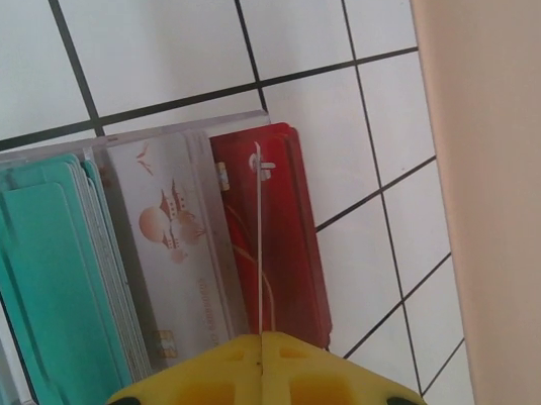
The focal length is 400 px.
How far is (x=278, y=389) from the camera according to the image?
0.215 feet

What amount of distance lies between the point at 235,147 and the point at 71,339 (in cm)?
8.3

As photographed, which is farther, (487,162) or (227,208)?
(487,162)

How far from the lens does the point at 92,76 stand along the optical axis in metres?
0.170

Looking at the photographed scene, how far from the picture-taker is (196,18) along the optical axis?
0.205 meters

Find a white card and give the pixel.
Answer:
(177, 256)

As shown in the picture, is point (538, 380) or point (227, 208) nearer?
point (227, 208)

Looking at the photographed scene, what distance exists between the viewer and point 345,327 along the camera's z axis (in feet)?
0.950

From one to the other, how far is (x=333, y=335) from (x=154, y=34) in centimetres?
22.0

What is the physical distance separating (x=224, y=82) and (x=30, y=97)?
98 millimetres

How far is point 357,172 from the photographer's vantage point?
0.299 metres

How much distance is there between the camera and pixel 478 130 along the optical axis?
38.0 centimetres

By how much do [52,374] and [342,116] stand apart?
23.5cm

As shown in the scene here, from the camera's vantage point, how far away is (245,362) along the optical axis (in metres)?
0.075

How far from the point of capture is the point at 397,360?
0.339m

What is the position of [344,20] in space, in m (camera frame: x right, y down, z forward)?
(0.053, -0.130, 0.289)

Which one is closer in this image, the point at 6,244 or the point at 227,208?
the point at 6,244

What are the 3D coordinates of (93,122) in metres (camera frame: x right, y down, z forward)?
(-0.077, -0.035, 0.170)
